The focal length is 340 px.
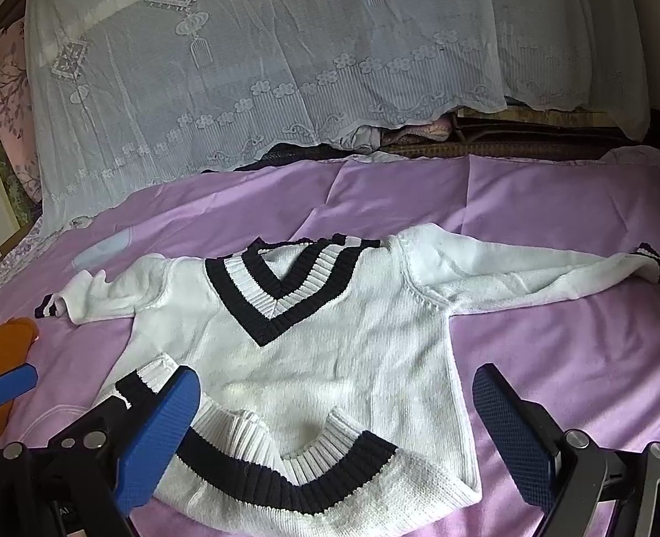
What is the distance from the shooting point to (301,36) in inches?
25.64

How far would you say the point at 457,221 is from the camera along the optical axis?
1.471 ft

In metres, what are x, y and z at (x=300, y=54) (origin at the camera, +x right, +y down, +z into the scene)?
(-0.071, -0.498, 0.678)

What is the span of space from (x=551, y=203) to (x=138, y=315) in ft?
1.945

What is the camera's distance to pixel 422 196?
524 mm

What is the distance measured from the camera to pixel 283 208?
595 millimetres

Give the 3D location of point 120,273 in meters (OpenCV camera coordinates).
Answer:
(-0.325, 0.007, 0.458)

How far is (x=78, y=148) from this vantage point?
32.48 inches

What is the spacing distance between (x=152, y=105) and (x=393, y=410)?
94.2cm

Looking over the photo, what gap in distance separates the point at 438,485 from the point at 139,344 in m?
0.331

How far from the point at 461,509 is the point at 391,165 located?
567 millimetres

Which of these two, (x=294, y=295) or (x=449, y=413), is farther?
(x=294, y=295)

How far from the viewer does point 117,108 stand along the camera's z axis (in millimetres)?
772

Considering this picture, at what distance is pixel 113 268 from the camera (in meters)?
0.510

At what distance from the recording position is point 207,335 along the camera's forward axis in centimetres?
33.7

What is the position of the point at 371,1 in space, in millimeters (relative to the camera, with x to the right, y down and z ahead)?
(85, -577, 564)

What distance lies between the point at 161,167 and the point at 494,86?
88.7cm

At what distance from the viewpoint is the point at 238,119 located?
78.7 cm

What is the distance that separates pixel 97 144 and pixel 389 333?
3.412 ft

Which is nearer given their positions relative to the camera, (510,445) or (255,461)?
(510,445)

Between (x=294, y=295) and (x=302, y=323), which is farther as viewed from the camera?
(x=294, y=295)

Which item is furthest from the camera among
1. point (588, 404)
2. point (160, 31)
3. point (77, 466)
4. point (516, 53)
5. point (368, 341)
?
point (160, 31)

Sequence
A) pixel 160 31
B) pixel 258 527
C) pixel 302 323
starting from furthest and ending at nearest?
pixel 160 31 > pixel 302 323 > pixel 258 527
